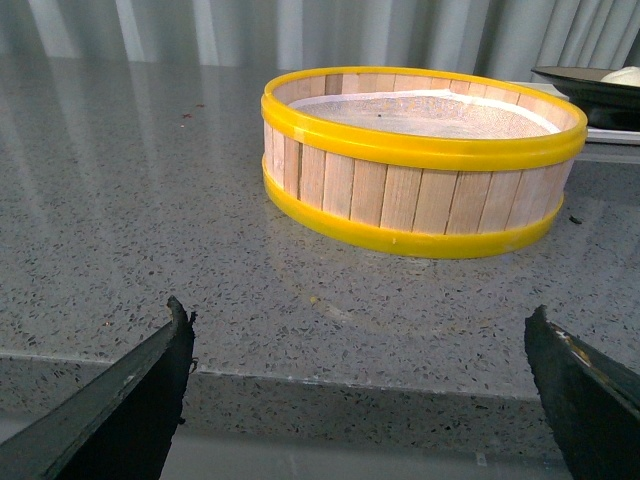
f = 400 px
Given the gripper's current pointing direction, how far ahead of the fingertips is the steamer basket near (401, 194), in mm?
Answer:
117
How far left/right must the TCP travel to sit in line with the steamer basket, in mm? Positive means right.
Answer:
+34
